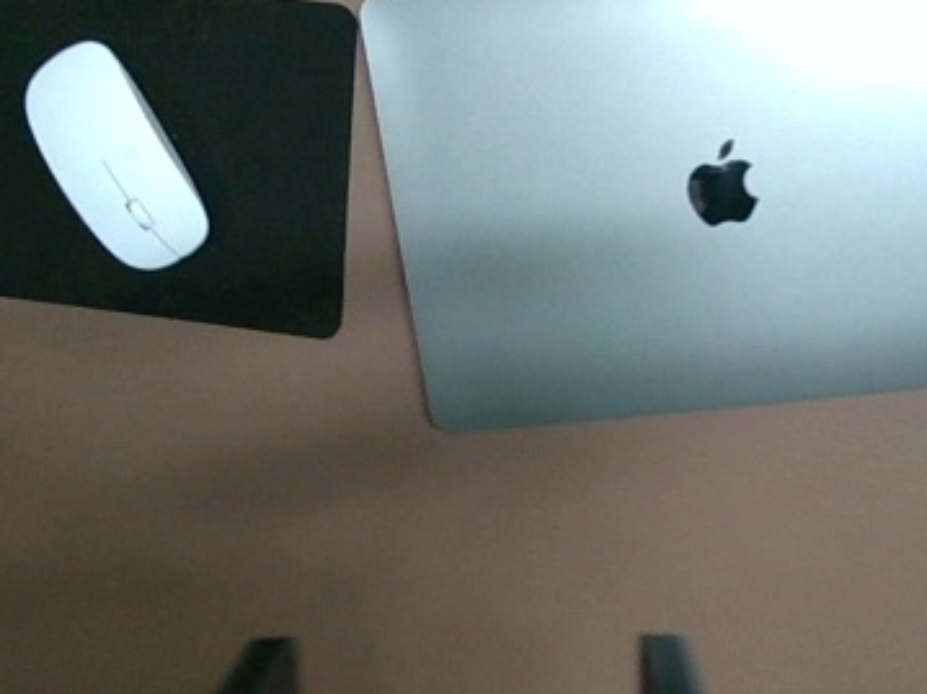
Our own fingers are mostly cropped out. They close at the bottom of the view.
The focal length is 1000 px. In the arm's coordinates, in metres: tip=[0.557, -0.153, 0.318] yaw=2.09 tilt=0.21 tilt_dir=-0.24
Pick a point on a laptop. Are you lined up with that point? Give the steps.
Laptop: at (763, 166)
Where the gripper would land: (606, 279)
Gap right in the image: about 0.070 m
Gap up in the image: about 0.053 m
Image right, in the arm's axes = (cos(yaw), sin(yaw)) = (cos(2.09), sin(2.09)) = (-0.496, 0.868)
Image up, in the arm's axes = (-sin(yaw), cos(yaw)) = (-0.868, -0.496)
Move = gap right * image right + gap up * image up = 0.070 * (-0.496, 0.868) + 0.053 * (-0.868, -0.496) = (-0.081, 0.034) m
New position = tip + move = (0.557, -0.153) + (-0.081, 0.034) = (0.476, -0.119) m
Distance to move = sqrt((-0.081)^2 + 0.034^2) = 0.088 m
Lined up (within 0.02 m)? 0.088 >= 0.02, so no
